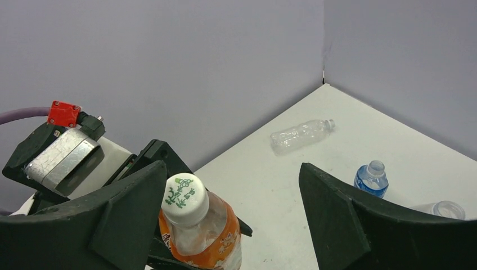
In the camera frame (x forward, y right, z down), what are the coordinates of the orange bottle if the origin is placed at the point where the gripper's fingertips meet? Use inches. 0.9, -0.9, 1.8
